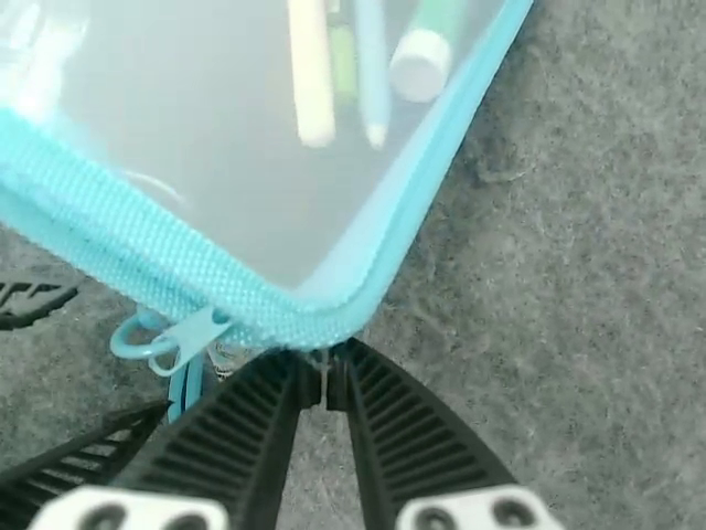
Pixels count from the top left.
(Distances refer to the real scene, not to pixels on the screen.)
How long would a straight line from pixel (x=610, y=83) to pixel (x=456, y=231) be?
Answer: approximately 99mm
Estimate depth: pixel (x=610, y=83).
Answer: approximately 226mm
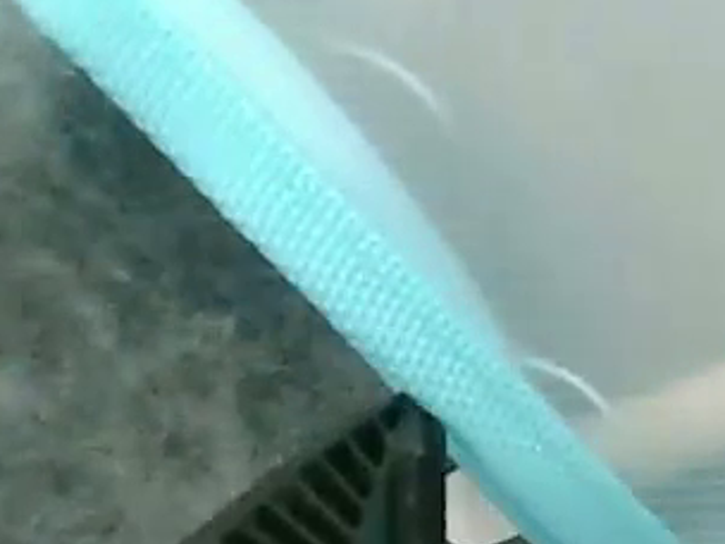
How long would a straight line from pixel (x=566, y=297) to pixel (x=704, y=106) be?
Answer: approximately 33mm
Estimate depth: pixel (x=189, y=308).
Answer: approximately 149mm
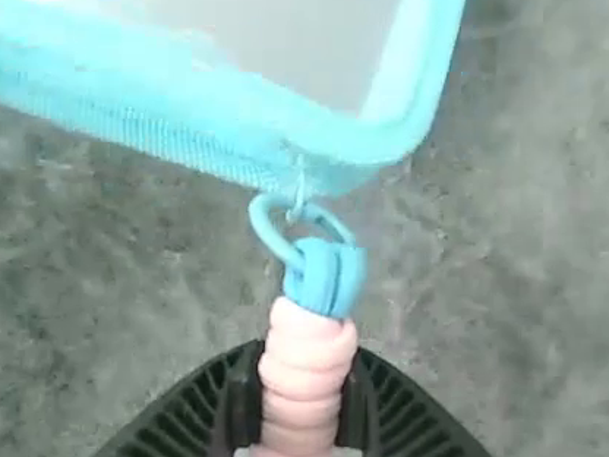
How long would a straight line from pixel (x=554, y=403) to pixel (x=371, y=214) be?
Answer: approximately 92mm
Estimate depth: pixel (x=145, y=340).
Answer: approximately 222mm
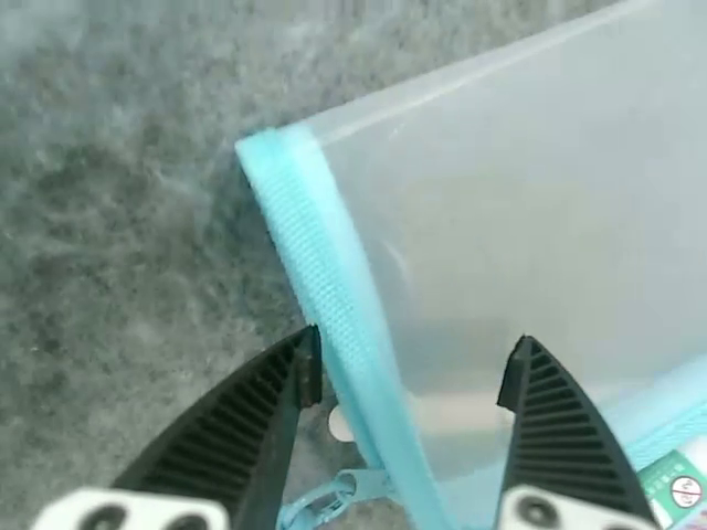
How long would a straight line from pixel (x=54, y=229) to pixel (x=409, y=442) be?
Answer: approximately 108mm
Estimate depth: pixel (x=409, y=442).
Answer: approximately 132mm
